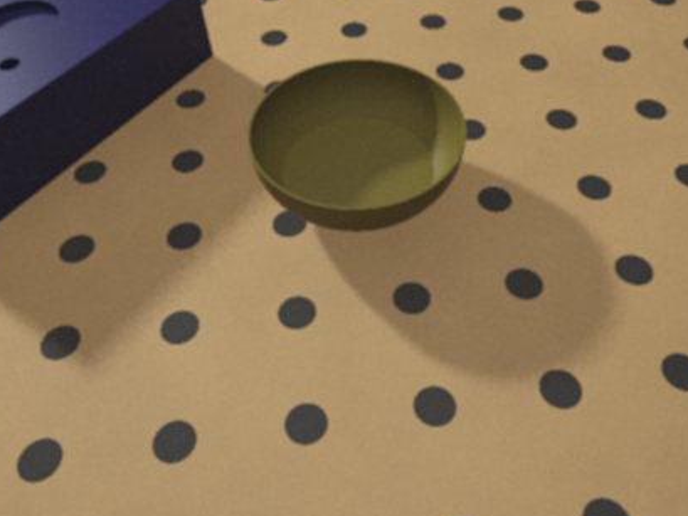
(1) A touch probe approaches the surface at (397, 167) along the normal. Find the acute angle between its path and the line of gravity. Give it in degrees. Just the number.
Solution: 0
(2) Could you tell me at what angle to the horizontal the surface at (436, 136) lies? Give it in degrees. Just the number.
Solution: 52
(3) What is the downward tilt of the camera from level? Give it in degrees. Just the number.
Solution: 54
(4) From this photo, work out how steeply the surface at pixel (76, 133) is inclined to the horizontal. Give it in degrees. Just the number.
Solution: 90
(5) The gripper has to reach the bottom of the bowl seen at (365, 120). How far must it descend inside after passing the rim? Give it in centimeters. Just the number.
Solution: 2.4
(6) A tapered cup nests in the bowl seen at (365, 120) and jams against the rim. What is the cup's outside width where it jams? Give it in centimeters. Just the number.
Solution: 8.4
